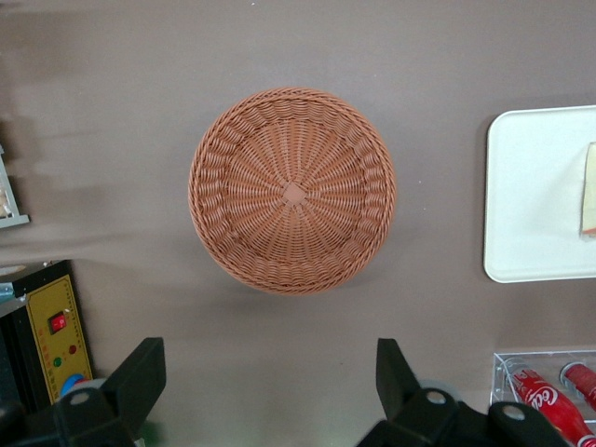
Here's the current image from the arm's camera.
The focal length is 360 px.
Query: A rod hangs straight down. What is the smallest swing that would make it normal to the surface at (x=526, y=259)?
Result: 0°.
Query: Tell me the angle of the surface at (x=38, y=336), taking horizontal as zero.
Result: 88°.
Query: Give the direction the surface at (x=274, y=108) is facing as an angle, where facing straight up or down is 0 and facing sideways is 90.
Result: 59°.
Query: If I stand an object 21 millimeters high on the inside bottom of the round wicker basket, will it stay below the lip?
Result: Yes.
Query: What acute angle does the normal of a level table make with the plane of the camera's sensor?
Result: 80°.
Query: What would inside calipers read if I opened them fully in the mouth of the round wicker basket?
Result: 273 millimeters.
